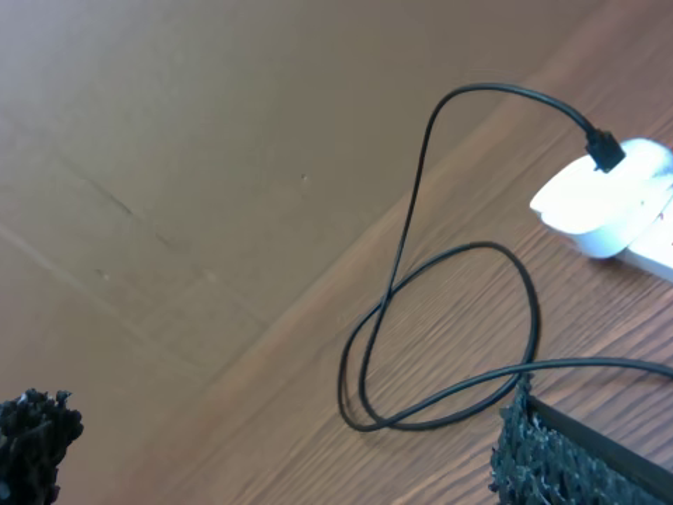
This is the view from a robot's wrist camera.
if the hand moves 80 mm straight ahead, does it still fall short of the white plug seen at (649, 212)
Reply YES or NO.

YES.

